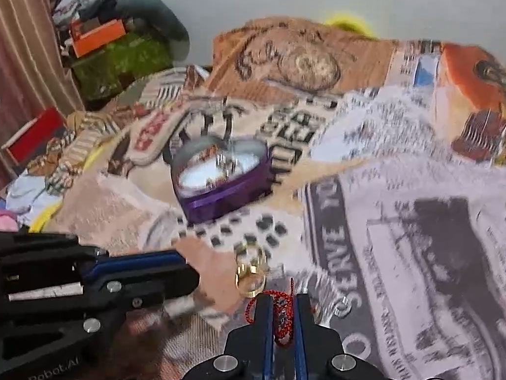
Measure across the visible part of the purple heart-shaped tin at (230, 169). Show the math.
Real size ≈ 9.5 cm
Edge pixels: (174, 189), (271, 155)
Apparent size = √((271 - 174)² + (189 - 155)²) = 103 px
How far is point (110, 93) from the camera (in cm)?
138.5
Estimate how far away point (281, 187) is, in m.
0.290
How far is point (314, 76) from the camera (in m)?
0.549
